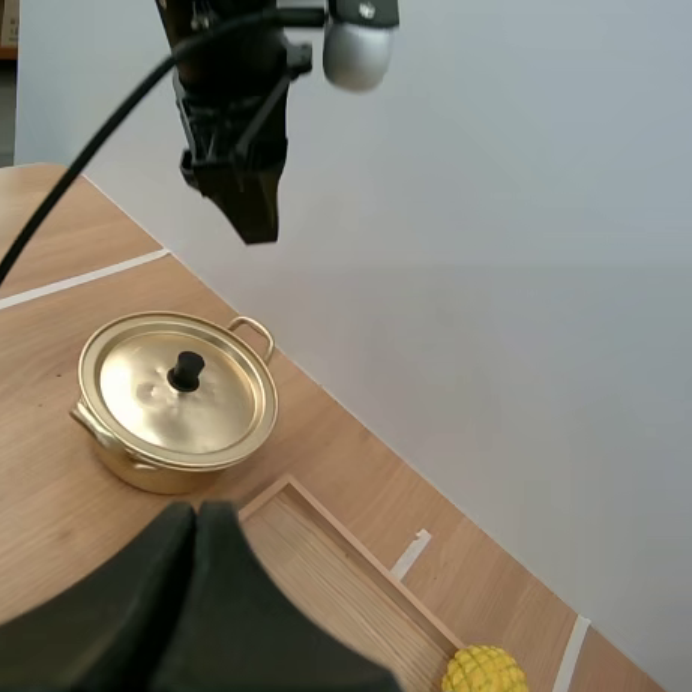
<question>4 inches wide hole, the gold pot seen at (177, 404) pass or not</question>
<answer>nope</answer>
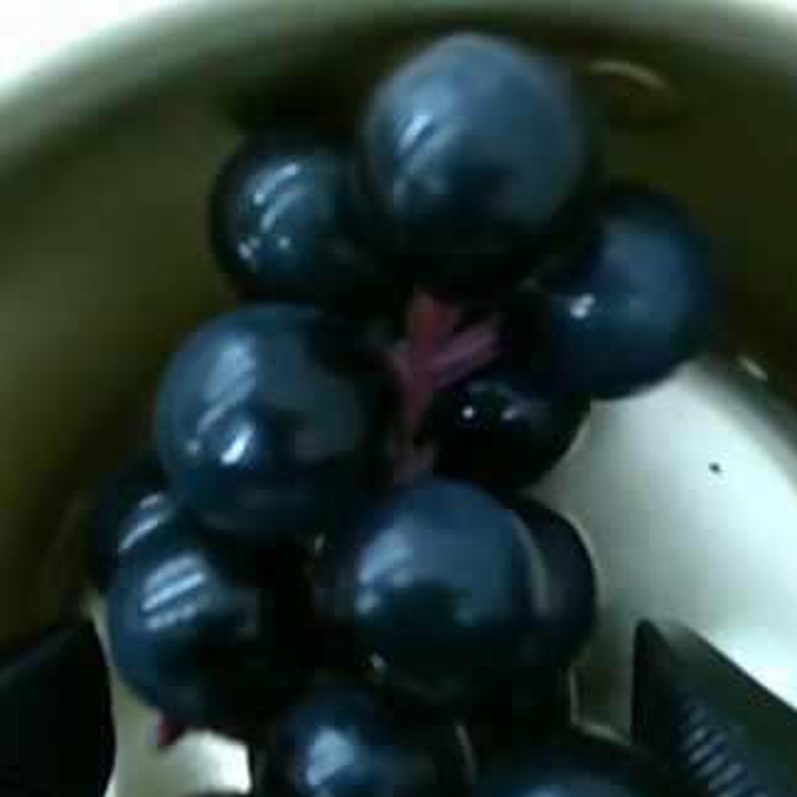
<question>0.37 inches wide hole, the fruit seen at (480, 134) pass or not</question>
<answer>nope</answer>
